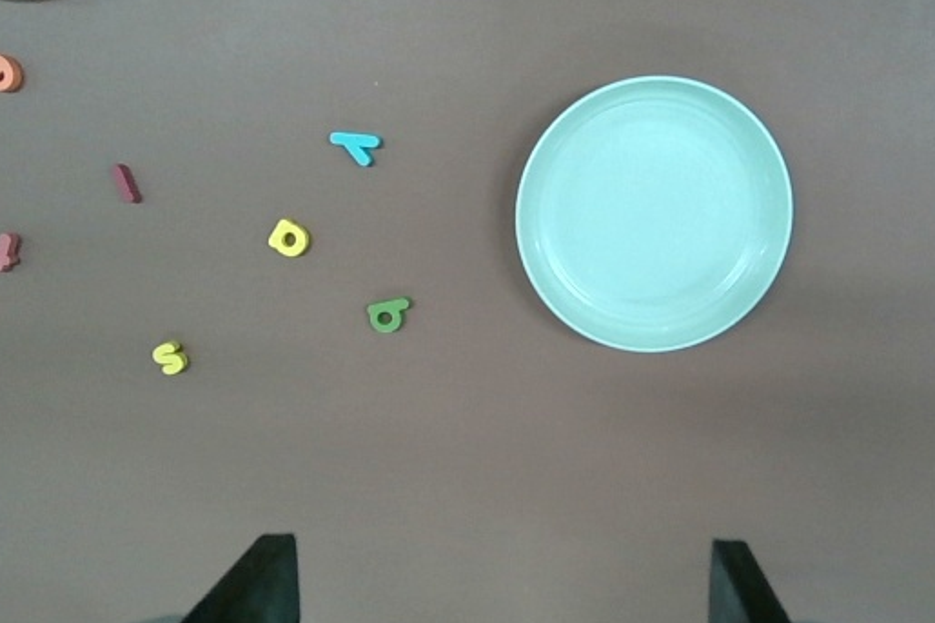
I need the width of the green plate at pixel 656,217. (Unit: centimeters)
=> The true width of the green plate at pixel 656,217 is 19.9 cm.
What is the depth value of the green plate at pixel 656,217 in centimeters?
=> The green plate at pixel 656,217 is at a depth of 52.4 cm.
